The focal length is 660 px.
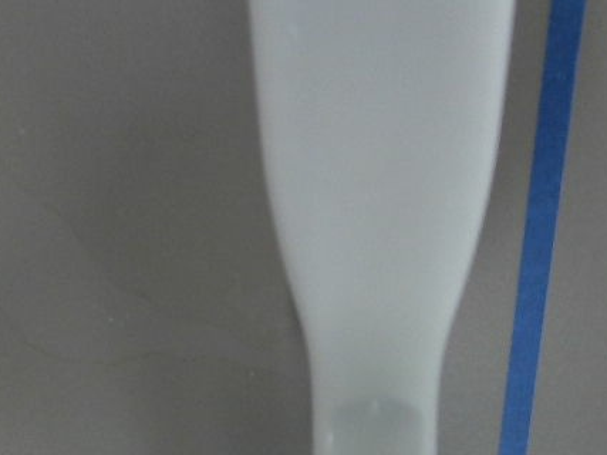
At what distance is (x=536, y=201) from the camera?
21.3 centimetres

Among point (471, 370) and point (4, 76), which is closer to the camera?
point (4, 76)

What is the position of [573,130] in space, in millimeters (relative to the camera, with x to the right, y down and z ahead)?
(85, -31, 206)

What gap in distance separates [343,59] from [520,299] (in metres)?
0.11

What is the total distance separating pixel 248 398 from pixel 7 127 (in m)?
0.12

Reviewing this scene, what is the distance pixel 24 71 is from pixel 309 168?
104 mm

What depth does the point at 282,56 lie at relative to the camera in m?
0.17

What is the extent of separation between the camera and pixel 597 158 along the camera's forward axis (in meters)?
0.21

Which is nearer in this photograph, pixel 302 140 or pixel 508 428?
pixel 302 140

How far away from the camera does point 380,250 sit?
0.544ft

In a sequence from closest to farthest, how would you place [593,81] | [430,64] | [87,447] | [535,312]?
[430,64] → [593,81] → [535,312] → [87,447]

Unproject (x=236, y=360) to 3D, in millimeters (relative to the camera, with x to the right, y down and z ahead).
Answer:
(-24, 47, 233)

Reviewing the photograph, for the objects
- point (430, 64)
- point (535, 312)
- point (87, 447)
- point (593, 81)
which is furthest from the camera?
point (87, 447)

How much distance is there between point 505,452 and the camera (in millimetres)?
239

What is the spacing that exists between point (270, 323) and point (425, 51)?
0.360 feet

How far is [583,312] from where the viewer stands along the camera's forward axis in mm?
223

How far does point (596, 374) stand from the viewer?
0.23 meters

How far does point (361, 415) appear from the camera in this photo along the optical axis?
0.17 m

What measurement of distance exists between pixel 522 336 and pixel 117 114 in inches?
6.08

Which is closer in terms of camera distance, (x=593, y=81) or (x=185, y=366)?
(x=593, y=81)

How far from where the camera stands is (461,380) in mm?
232

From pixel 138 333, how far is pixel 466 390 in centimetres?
11.8

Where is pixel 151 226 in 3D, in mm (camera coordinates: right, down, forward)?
(-51, 0, 220)
